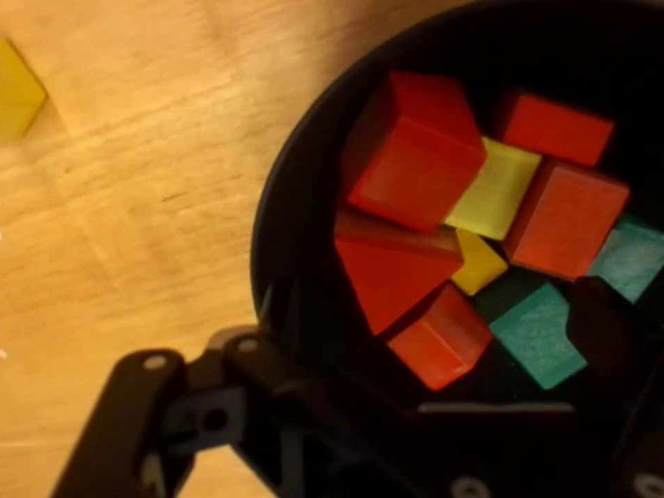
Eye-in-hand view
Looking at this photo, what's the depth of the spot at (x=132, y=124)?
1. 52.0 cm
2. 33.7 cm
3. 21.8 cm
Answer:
3.
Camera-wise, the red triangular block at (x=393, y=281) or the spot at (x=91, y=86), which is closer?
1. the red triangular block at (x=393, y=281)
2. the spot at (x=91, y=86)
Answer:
1.
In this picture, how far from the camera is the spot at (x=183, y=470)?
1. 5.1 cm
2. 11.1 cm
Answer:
2.
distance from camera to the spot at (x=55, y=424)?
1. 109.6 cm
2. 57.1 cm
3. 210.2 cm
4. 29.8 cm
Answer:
4.
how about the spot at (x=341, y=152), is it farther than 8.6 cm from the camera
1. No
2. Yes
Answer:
2.
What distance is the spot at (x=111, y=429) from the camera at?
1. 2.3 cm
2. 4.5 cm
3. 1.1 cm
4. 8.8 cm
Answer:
4.
